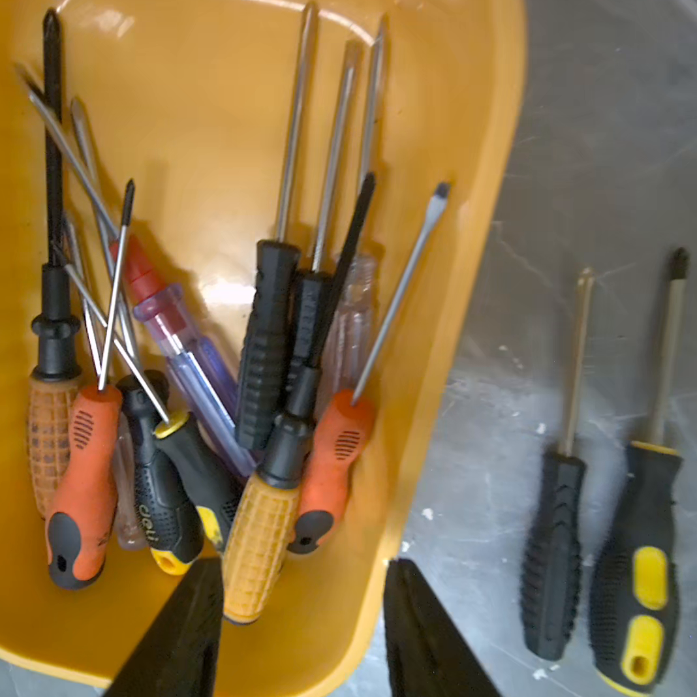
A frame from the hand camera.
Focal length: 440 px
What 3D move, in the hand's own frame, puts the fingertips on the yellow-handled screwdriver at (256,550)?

1.2cm left, 5.0cm down, 4.8cm forward

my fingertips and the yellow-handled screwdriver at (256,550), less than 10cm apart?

yes

